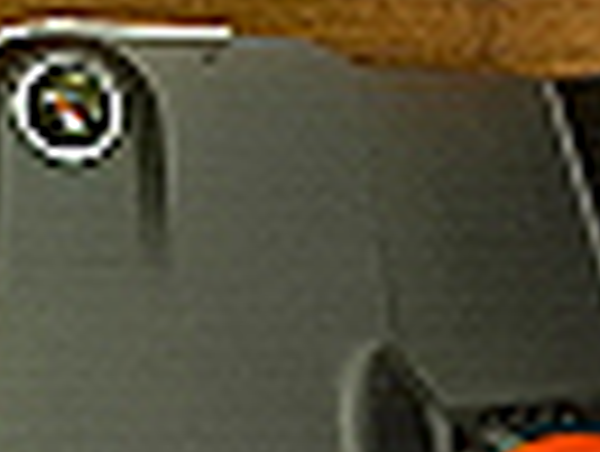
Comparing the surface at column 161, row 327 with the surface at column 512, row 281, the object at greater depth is the surface at column 512, row 281.
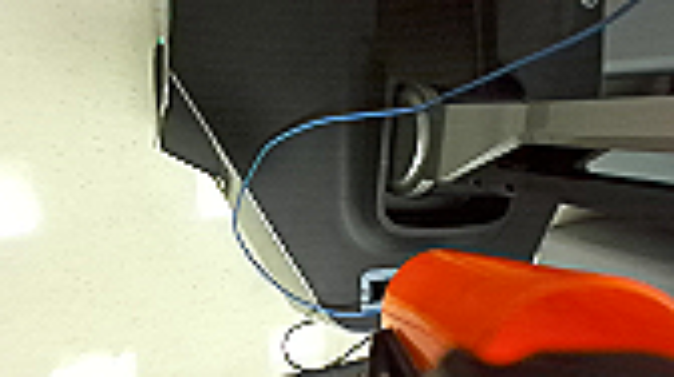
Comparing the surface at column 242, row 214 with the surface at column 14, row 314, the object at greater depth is the surface at column 14, row 314.
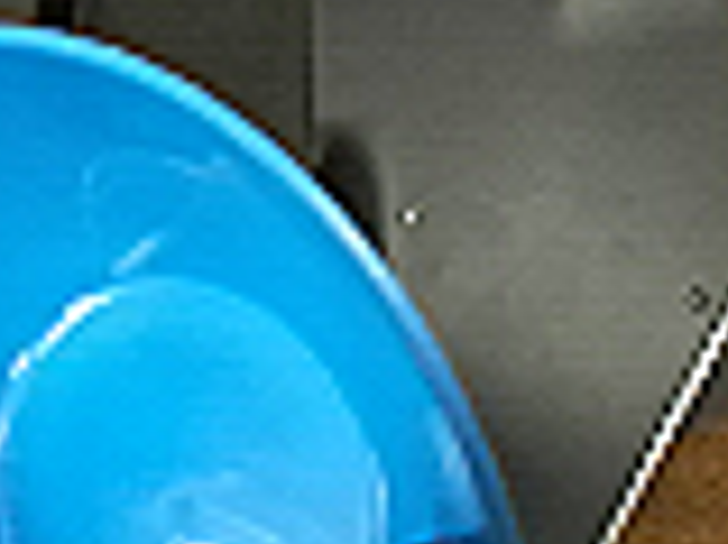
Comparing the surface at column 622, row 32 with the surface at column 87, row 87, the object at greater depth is the surface at column 622, row 32.
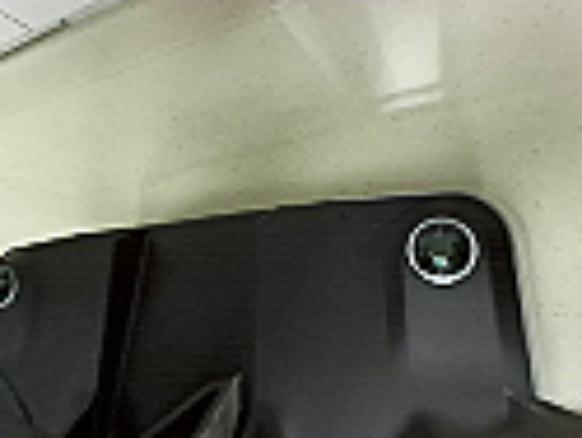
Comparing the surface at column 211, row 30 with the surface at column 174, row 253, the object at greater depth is the surface at column 211, row 30.
